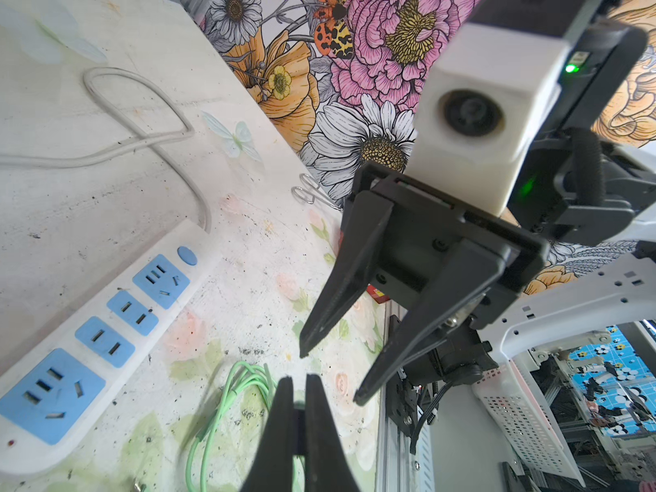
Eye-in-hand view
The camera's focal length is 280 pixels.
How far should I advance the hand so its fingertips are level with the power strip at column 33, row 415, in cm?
2.8 cm
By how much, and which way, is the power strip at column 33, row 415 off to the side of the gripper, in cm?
left by 14.2 cm
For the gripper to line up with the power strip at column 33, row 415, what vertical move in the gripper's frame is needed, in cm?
down by 5.7 cm
